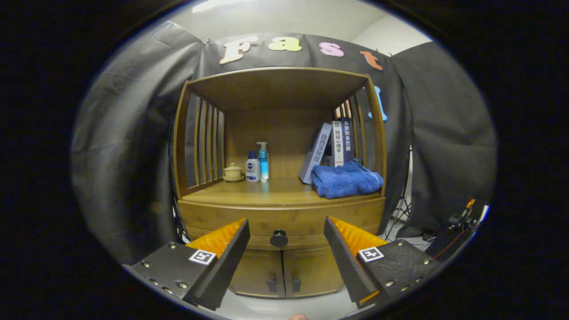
Estimate the camera's range to the round dark knob at (279, 238). Reply in plain English.
Depth: 25.8 cm.
What is the depth separation between the folded blue towel at (345, 179) and the wooden countertop at (266, 189), the farther of the two? Reply in plain English.
Close to 12.1 cm.
Estimate the true distance between the tripod at (402, 207) and the saucer at (233, 179). Reply in plain English.
It comes to 134.3 cm.
What depth would a depth sensor at the camera report for the saucer at (233, 179)? Reply in plain English.
The depth is 54.5 cm.
In this picture, how far from the camera is the spot at pixel (386, 88)? Reply in plain English.
The depth is 72.2 cm.
So how much further back is the spot at pixel (235, 101) than the spot at pixel (206, 216), then? Reply in plain English.
21.6 cm farther.
